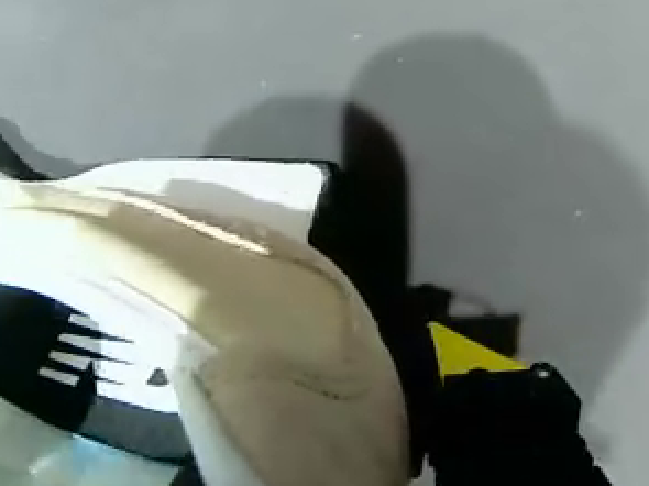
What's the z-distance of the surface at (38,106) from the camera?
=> 163 millimetres, roughly.
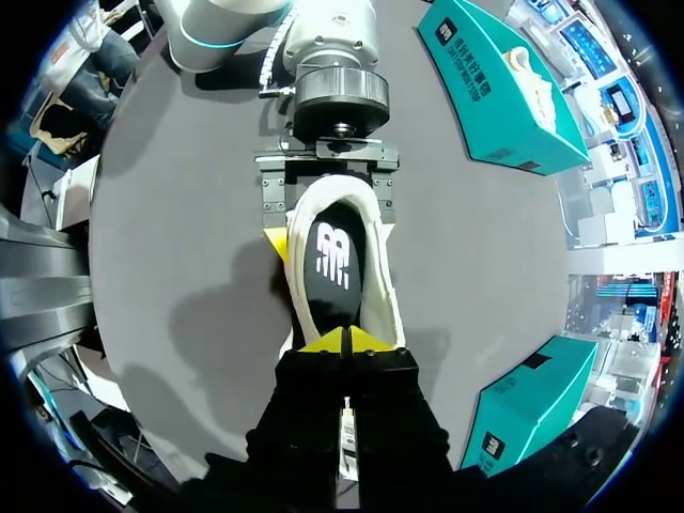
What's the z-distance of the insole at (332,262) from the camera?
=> 207 millimetres, roughly.
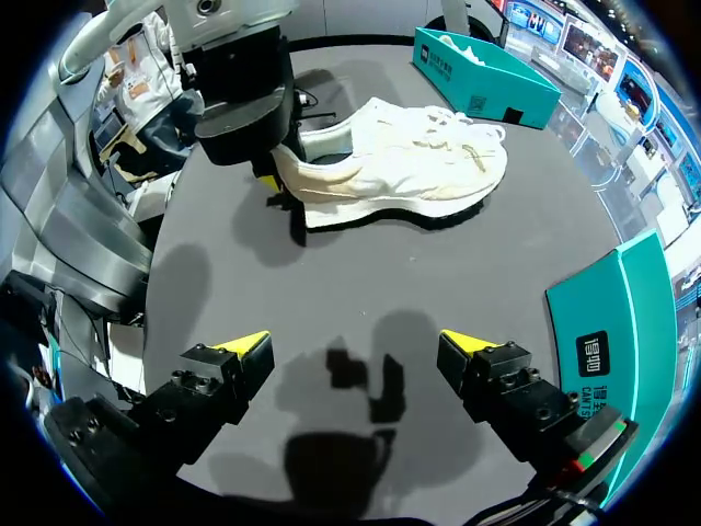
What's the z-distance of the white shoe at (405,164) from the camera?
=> 251 millimetres, roughly.
